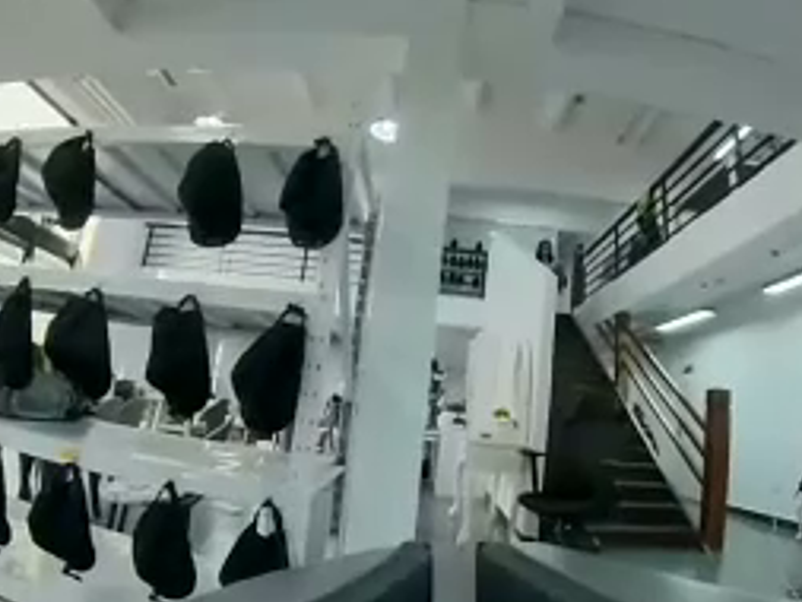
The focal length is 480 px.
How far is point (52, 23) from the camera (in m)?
1.720
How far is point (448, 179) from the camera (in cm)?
164.2
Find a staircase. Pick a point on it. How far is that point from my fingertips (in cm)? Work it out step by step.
Where the fingertips would meet: pixel (471, 541), depth: about 11.0 cm
Staircase: pixel (594, 435), depth: about 308.6 cm
Forward = object depth - fingertip depth = 308.6 - 11.0 = 297.6 cm
Right of the fingertips: about 103.3 cm
Down from the fingertips: about 71.7 cm
Total distance = sqrt(forward^2 + right^2 + down^2) = sqrt(297.6^2 + 103.3^2 + 71.7^2) = 323.1 cm
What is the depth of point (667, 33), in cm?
178.6
